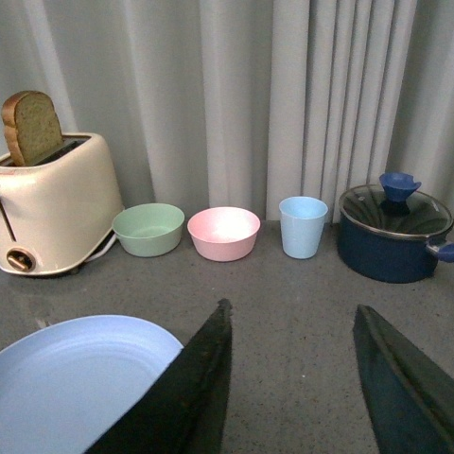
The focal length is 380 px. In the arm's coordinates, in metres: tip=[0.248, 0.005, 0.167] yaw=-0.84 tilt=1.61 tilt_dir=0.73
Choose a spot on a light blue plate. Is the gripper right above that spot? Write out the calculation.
Light blue plate: at (62, 383)
Spot straight below the gripper: below the picture
Offset right in the picture: about -0.215 m
Offset up in the picture: about 0.190 m
Picture right, in the arm's axes = (cos(yaw), sin(yaw)) = (cos(-0.84), sin(-0.84)) = (0.667, -0.745)
Picture up, in the arm's axes = (-sin(yaw), cos(yaw)) = (0.745, 0.667)
Move = offset right * picture right + offset up * picture up = -0.215 * (0.667, -0.745) + 0.190 * (0.745, 0.667) = (-0.002, 0.287) m
Goal = tip + move = (0.248, 0.005) + (-0.002, 0.287) = (0.246, 0.292) m
Distance to move = sqrt((-0.002)^2 + 0.287^2) = 0.287 m
Lined up (within 0.02 m)? 0.287 >= 0.02, so no
